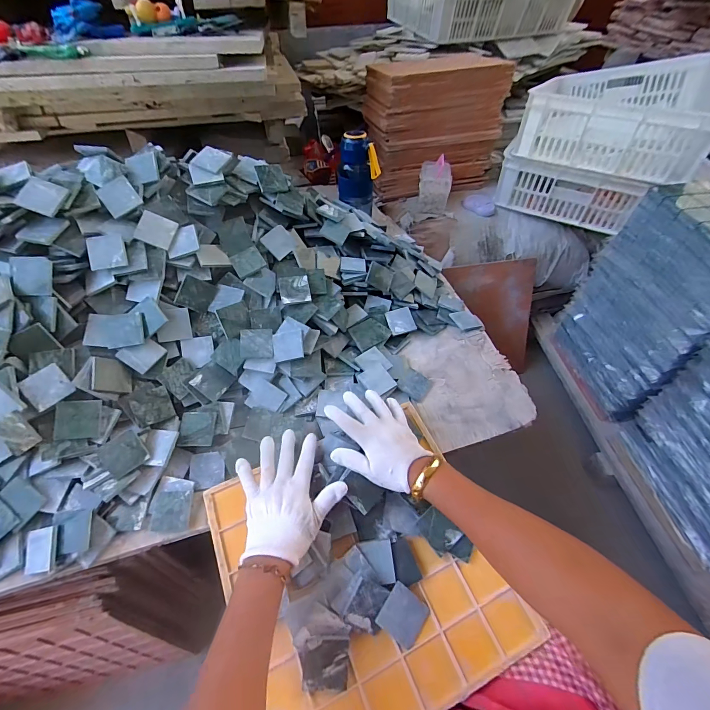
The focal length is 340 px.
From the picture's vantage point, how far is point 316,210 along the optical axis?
662 mm

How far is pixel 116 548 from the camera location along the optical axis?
46.2cm

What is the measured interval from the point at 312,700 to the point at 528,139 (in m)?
1.185

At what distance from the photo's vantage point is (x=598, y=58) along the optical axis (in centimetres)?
160.1

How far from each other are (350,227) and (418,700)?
0.697m

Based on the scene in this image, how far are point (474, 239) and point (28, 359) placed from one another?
1.063m

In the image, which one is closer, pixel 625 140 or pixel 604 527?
pixel 625 140

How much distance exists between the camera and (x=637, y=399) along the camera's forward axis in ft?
3.109

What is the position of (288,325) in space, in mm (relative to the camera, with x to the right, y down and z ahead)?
(-111, -49, 571)

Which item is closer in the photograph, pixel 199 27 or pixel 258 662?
pixel 258 662

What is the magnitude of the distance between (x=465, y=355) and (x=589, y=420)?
0.716m

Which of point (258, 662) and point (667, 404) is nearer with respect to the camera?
point (258, 662)

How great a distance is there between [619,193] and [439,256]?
0.493m

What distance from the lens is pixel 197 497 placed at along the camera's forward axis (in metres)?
0.490

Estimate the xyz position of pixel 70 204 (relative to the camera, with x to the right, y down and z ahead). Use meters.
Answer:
(-0.424, -0.224, 0.512)

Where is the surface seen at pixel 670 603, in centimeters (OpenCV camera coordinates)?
(71.1, 55.9, 77.3)

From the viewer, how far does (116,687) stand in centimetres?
73.3

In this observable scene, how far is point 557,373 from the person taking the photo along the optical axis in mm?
1208

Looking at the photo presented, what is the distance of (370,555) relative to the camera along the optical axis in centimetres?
43.0

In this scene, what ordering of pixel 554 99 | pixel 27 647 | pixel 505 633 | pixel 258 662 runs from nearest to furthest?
pixel 258 662
pixel 505 633
pixel 27 647
pixel 554 99

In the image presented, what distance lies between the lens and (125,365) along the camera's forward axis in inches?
20.70

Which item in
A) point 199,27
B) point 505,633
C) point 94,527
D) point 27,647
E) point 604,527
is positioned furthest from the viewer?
point 604,527

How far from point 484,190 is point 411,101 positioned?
0.384 metres
